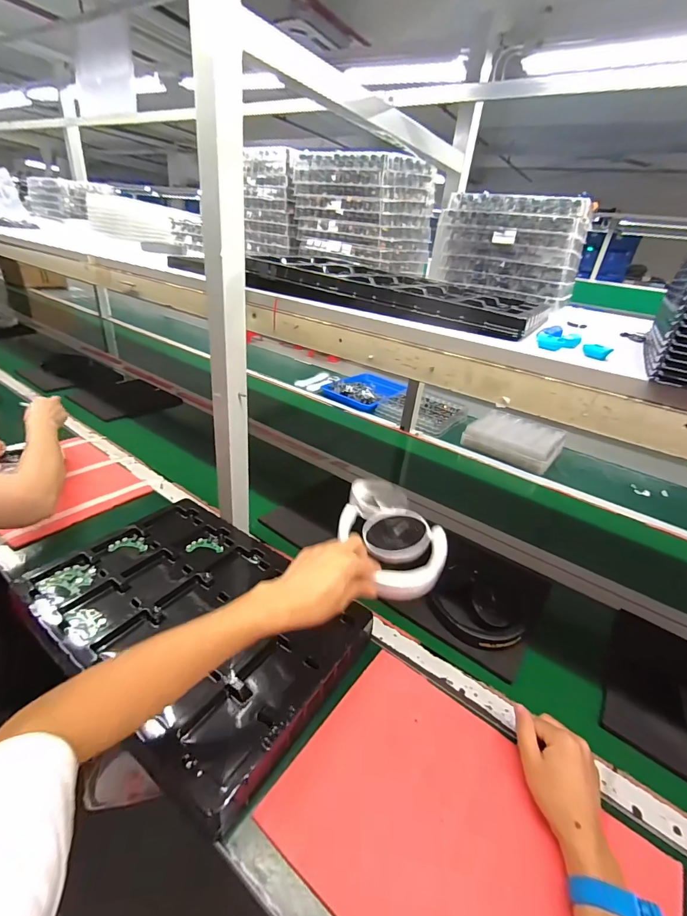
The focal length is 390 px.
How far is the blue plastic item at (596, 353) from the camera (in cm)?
40.3
